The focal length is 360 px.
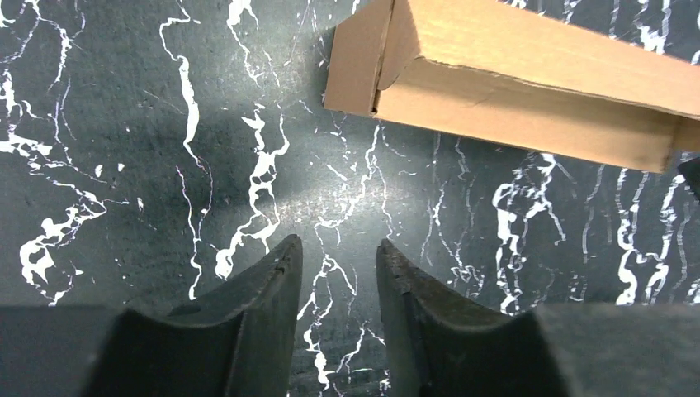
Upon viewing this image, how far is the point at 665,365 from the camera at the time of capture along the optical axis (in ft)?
0.100

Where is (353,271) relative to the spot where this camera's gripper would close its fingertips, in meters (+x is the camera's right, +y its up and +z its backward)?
(0.010, -0.034, -0.117)

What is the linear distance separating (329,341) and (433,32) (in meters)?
0.232

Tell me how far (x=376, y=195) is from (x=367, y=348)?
12.7cm

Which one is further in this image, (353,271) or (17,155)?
(353,271)

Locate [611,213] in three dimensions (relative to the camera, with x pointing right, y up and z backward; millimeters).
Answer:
(244, -11, -321)

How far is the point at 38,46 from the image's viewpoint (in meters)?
0.184

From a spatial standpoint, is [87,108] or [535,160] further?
[535,160]

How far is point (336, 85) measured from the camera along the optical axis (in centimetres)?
20.3

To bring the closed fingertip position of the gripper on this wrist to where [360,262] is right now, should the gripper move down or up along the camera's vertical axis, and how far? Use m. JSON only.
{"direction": "down", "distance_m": 0.027}

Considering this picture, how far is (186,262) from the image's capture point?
23.2cm

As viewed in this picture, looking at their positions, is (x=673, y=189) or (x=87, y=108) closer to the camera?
(x=87, y=108)

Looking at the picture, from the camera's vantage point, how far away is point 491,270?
30.1 cm

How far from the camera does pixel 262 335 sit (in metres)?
0.078

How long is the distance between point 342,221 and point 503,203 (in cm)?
13.3

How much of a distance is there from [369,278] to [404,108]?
0.154 m

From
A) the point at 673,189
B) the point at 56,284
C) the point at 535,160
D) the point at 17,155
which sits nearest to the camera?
the point at 17,155

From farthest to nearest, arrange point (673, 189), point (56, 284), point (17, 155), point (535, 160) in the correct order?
point (673, 189), point (535, 160), point (56, 284), point (17, 155)

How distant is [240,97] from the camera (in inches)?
8.50

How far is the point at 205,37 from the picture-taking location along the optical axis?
203mm

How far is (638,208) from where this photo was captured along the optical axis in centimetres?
32.8

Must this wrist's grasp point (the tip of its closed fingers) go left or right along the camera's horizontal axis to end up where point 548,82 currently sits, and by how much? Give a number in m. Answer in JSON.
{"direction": "right", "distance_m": 0.073}

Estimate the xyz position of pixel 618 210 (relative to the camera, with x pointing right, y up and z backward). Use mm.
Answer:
(251, -8, -322)

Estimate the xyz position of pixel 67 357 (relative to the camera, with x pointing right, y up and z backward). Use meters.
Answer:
(-0.024, -0.013, -0.031)

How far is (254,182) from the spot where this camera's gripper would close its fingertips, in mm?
103

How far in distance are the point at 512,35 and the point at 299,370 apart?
0.259m
